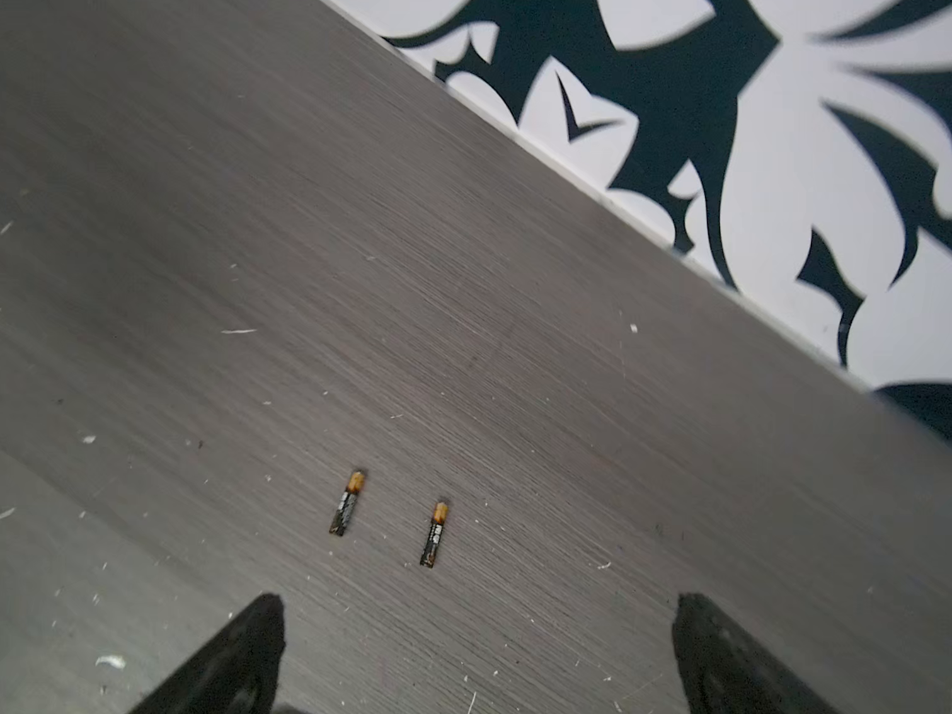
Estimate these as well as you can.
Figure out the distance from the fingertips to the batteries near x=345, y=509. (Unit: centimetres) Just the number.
23.7
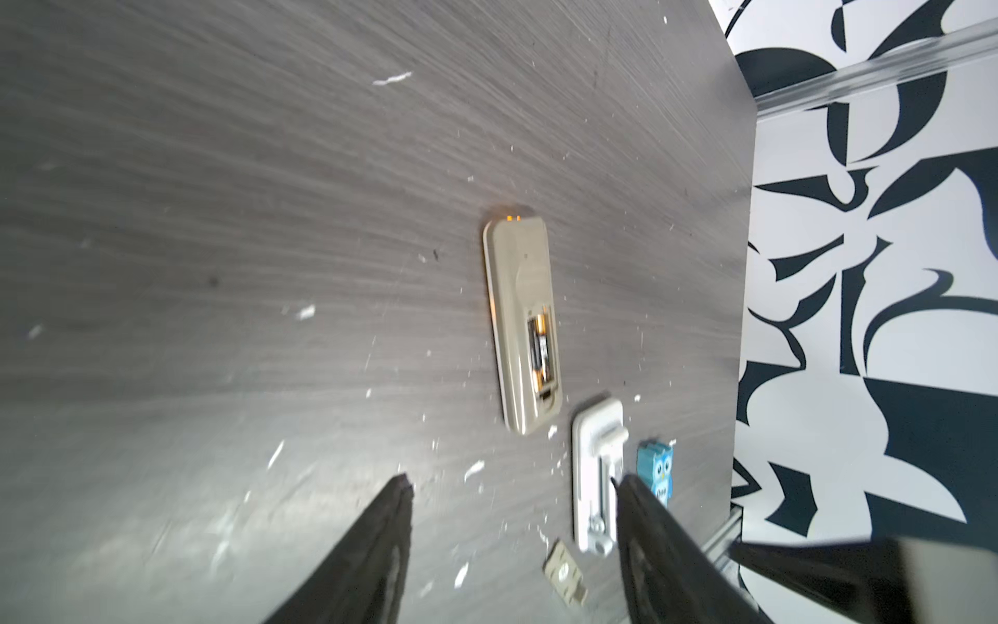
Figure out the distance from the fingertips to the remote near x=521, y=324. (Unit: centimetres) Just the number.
13.2
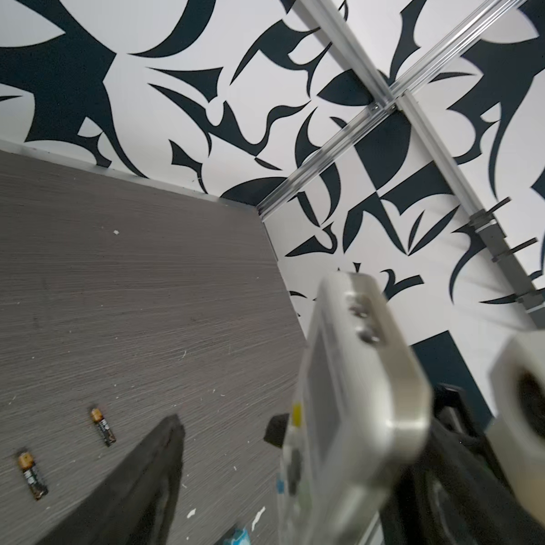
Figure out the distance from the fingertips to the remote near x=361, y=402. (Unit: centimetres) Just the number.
4.1
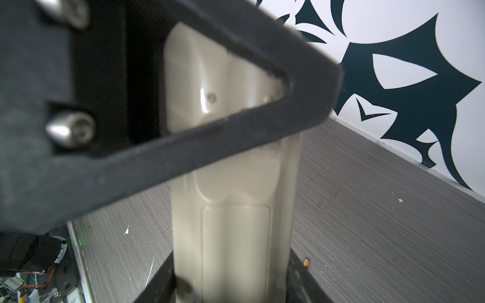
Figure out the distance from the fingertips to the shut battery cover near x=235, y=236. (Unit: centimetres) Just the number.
4.1
